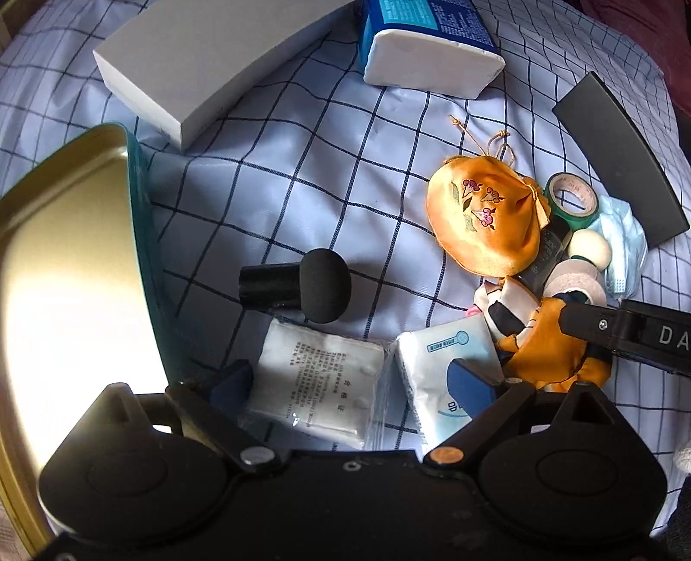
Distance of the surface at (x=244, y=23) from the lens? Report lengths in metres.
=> 0.145
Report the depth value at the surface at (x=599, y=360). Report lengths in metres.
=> 0.149
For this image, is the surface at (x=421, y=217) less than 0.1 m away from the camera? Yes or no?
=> no
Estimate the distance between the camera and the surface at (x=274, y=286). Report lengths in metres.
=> 0.155
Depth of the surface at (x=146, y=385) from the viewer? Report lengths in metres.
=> 0.143
